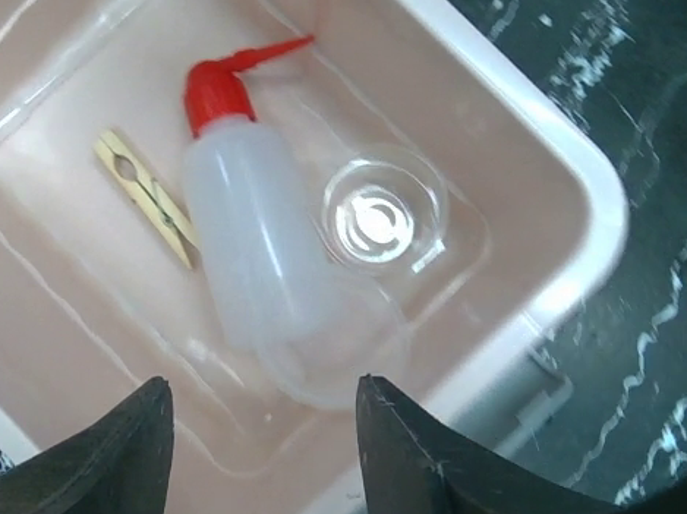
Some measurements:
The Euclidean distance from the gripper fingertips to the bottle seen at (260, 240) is 15.9 cm.
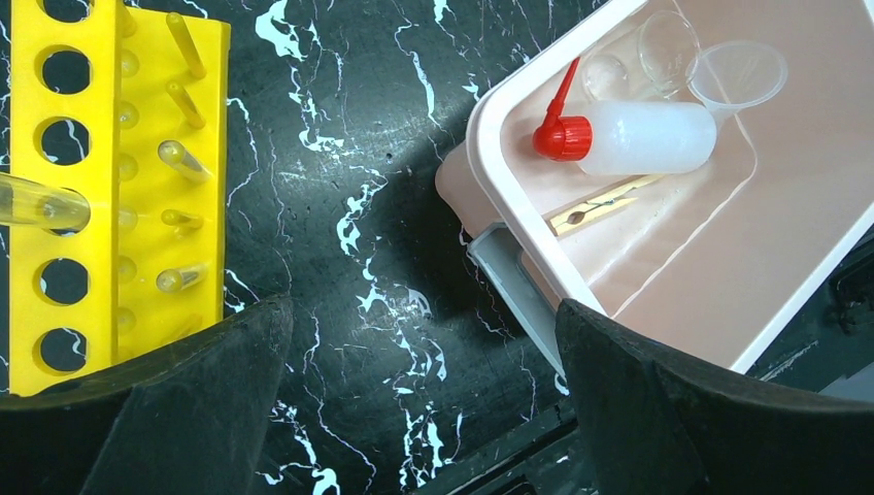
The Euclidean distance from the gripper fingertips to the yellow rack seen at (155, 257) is 21.3 cm.
